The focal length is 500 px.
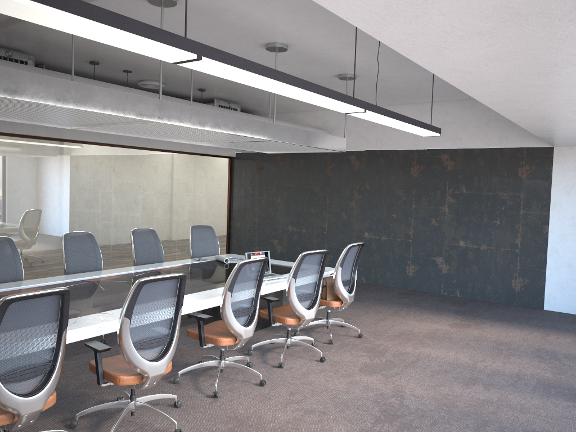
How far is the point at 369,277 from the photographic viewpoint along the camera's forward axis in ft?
31.3

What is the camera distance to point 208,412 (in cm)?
389

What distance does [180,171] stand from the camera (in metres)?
10.3

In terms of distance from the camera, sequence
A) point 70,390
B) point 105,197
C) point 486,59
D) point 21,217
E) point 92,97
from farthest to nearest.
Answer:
point 105,197
point 21,217
point 70,390
point 92,97
point 486,59

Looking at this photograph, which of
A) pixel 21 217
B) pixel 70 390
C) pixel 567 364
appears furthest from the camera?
pixel 21 217

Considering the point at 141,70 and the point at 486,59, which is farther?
the point at 141,70

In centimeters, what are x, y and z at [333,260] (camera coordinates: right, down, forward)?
(91, 89, 1001)

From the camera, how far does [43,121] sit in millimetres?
4658

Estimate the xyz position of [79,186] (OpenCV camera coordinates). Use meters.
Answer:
(-3.54, -0.50, 8.44)

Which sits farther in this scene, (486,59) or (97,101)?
(97,101)

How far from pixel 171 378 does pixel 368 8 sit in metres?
3.66

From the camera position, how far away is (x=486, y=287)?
8.32 m

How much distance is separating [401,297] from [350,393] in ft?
13.9

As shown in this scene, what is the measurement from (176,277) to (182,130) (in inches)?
83.1

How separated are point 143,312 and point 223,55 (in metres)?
1.79

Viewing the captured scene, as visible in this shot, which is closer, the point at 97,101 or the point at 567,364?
the point at 97,101

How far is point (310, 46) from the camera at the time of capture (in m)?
5.55

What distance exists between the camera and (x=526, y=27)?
2.29 meters

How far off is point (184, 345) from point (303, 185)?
5487 mm

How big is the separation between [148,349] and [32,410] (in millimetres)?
796

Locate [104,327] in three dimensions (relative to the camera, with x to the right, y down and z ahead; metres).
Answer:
(-1.33, 0.80, 3.61)

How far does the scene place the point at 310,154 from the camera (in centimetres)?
1026

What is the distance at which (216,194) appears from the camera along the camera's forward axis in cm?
1117
